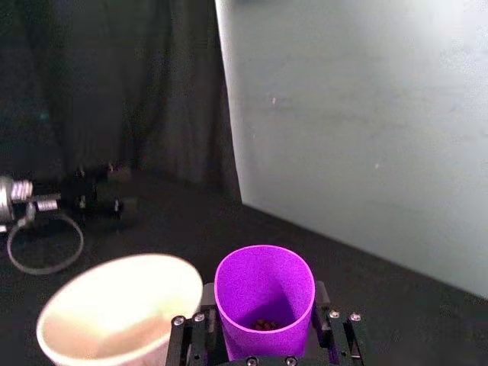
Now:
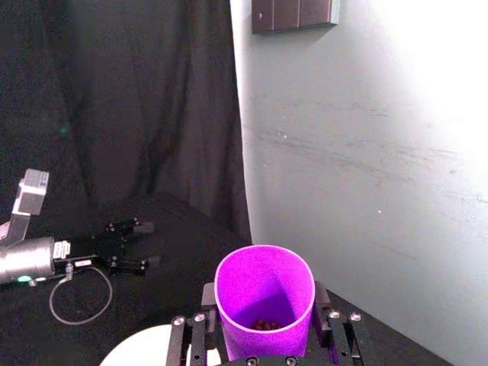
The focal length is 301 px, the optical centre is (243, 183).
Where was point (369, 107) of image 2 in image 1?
[360, 53]
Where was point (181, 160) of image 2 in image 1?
[165, 132]
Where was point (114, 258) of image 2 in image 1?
[83, 197]
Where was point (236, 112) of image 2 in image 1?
[222, 77]
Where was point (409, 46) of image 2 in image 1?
out of view
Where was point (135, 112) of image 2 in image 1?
[114, 77]
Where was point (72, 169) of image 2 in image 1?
[47, 137]
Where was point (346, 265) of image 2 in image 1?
[344, 231]
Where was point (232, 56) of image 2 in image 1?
[215, 18]
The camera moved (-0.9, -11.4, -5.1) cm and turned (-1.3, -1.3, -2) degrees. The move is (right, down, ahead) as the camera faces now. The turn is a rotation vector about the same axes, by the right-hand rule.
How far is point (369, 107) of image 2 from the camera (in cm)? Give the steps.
Match in image 1: (360, 53)
Lens distortion: small
With the camera's turn undone = (360, 53) rotated by (1.3, 1.3, 2) degrees = (374, 48)
Disparity in y = 48 - 107 = -59 px
Pixels from centre = 48 - 183 = -135 px
Depth = (focal length * move down - pixels from centre * move ahead) / disparity = (301 * (-11.4) - (-135) * (-5.1)) / (-59) = (-3431.4 - 688.5) / (-59) = -4119.9 / (-59) = 69.8 cm
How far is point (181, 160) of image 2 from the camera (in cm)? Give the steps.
Match in image 1: (165, 132)
Lens distortion: small
With the camera's turn undone = (165, 132) rotated by (1.3, 1.3, 2) degrees = (174, 123)
Disparity in y = 123 - 160 = -37 px
Pixels from centre = 123 - 183 = -60 px
Depth = (focal length * move down - pixels from centre * move ahead) / disparity = (301 * (-11.4) - (-60) * (-5.1)) / (-37) = (-3431.4 - 306) / (-37) = -3737.4 / (-37) = 101.0 cm
